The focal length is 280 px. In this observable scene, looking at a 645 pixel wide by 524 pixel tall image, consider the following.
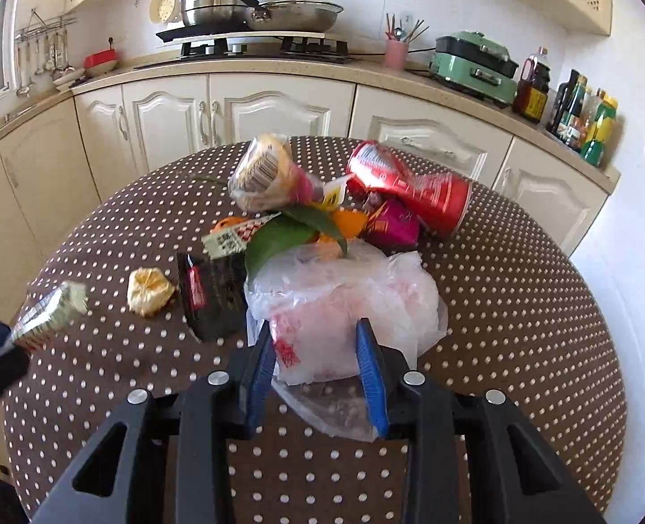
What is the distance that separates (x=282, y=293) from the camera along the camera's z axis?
121 millimetres

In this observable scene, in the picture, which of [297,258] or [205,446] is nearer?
[205,446]

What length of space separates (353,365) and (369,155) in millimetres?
159

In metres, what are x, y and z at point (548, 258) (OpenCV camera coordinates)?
(0.255, -0.003, 0.233)

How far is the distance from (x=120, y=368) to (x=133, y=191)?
196 mm

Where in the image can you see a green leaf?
(284, 242)

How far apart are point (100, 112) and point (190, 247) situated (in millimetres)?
1116

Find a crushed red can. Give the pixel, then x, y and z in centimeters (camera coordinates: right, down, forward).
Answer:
[409, 188], at (6.2, -5.2, 18.4)

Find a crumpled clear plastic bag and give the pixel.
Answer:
[342, 287]

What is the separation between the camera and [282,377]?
116 mm

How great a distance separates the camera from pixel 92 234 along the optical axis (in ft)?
0.598

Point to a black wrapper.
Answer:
[212, 291]

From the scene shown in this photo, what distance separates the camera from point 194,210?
217mm

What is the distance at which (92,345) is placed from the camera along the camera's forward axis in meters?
0.117

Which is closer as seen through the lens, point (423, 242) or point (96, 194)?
point (423, 242)

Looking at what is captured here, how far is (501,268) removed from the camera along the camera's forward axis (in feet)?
0.696

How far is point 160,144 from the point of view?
775 millimetres

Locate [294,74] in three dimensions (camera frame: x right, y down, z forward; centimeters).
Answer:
(-6.4, -44.7, 54.9)

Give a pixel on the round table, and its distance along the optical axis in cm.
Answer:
(516, 296), 18.9 cm

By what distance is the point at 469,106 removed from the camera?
0.489 m

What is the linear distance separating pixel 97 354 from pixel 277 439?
115 millimetres

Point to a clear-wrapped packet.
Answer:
[266,170]

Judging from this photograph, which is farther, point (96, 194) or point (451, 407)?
point (96, 194)
